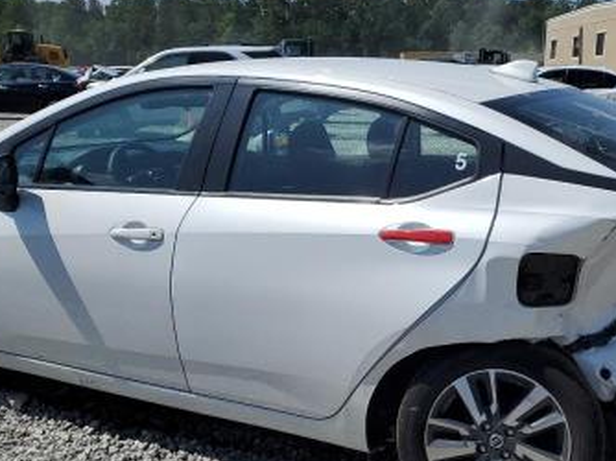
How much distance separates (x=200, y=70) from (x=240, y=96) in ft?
1.09

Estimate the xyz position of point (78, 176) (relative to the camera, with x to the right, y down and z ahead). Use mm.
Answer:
(-993, -234, 4017)

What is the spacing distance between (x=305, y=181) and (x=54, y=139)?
1310mm

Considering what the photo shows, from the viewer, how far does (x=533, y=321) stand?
2.96 m

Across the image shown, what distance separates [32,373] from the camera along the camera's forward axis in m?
4.18

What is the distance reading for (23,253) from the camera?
399 centimetres

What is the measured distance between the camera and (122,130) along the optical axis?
3987 millimetres

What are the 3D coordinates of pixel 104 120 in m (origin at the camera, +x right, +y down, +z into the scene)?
(-0.88, -0.48, 4.02)

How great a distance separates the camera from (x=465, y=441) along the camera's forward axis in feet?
10.3

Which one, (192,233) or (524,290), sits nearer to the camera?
(524,290)

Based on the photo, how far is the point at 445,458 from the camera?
10.3ft

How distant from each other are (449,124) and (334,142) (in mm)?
480

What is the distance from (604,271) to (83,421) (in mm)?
2557

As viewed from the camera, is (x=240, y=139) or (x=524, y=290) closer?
(x=524, y=290)

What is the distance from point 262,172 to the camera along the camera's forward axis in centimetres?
354

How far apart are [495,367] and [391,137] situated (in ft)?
3.03

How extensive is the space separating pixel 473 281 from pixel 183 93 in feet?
5.14

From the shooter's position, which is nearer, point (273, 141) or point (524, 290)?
point (524, 290)

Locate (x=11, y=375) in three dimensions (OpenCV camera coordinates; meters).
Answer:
(-1.53, 0.76, 4.78)

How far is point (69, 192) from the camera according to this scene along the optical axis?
3954 millimetres

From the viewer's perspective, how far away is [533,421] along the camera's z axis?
304cm
